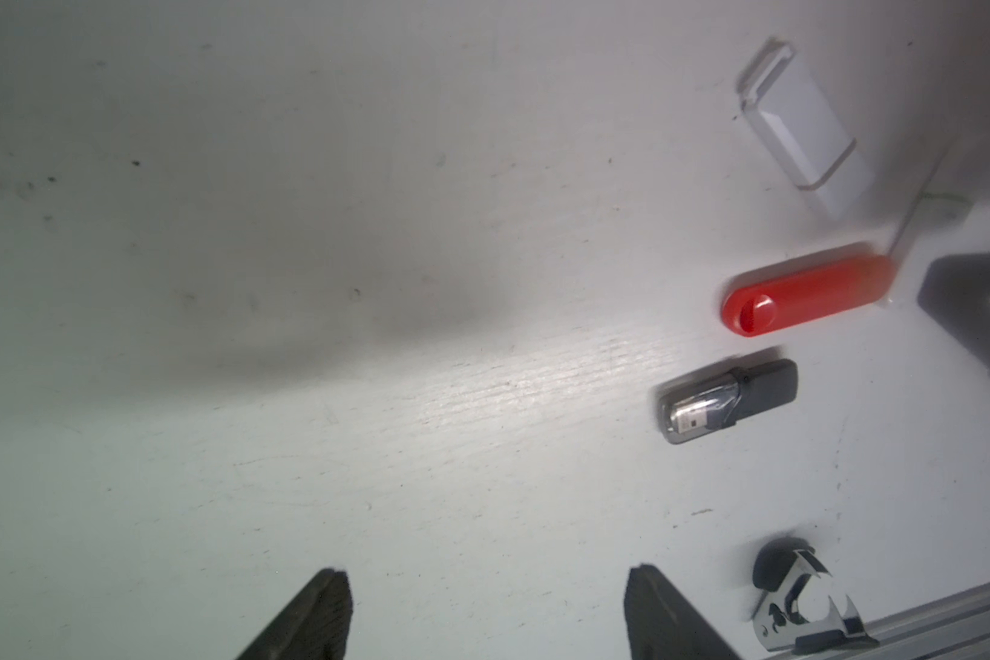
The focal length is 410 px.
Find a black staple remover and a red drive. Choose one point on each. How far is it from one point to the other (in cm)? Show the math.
Black staple remover: pixel (804, 601), depth ≈ 18.9 cm
Red drive: pixel (809, 290), depth ≈ 14.4 cm
Difference across the image ≈ 13.3 cm
Depth difference = 18.9 − 14.4 = 4.5 cm
Straight-line distance = √(difference across the image² + depth difference²) = √(13.3² + 4.5²) = 14.0 cm
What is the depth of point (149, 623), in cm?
15.7
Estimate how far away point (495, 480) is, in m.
0.160
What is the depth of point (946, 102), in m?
0.136
